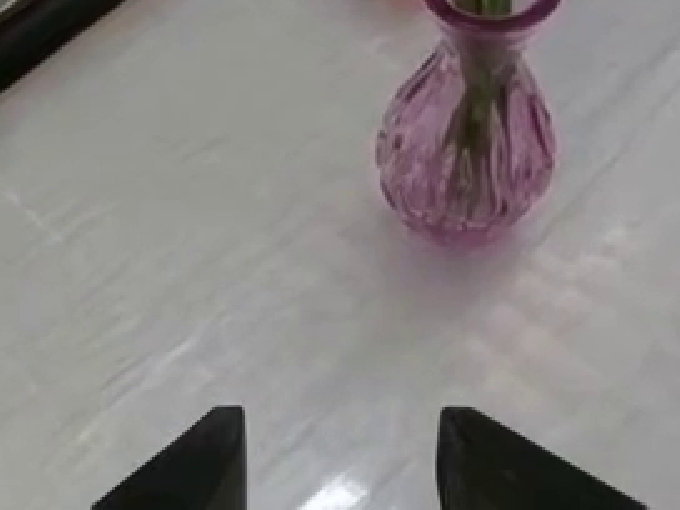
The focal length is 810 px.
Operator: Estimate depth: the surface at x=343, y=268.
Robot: That's 30.7 cm.
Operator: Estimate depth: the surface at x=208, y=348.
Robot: That's 29.2 cm.
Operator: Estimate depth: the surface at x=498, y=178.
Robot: That's 27.4 cm.
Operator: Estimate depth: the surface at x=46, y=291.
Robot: That's 30.5 cm.
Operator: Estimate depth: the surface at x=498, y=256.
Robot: That's 30.8 cm.
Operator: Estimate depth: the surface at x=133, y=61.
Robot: That's 36.2 cm.
